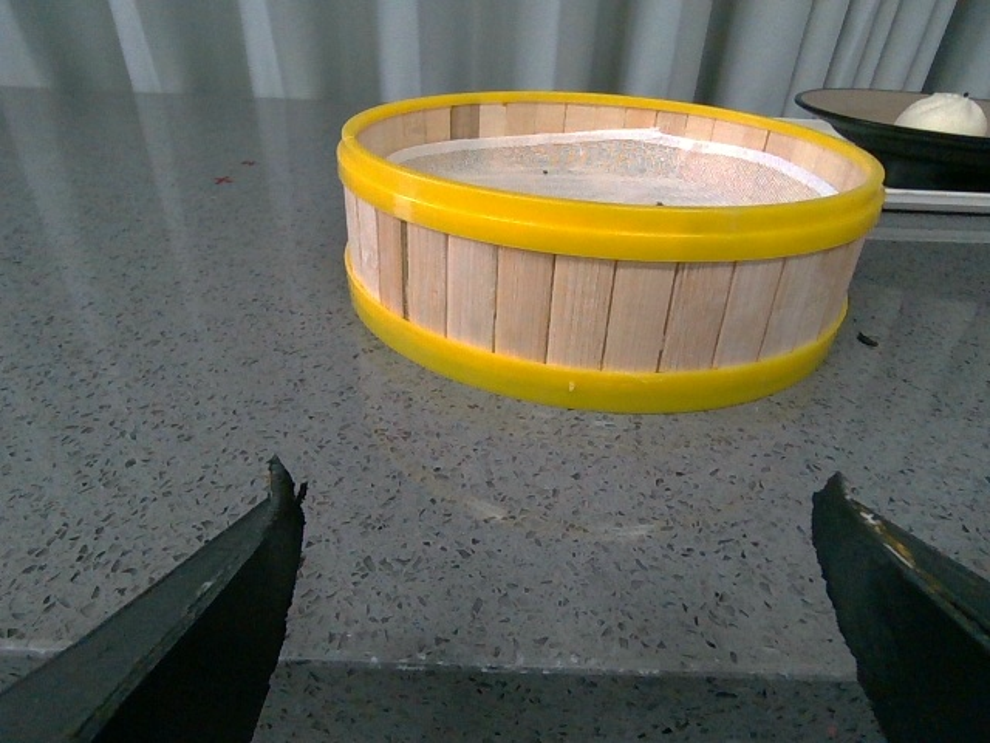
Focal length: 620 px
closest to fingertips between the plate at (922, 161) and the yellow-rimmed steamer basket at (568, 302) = yellow-rimmed steamer basket
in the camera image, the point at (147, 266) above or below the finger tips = above
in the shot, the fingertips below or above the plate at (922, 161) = below
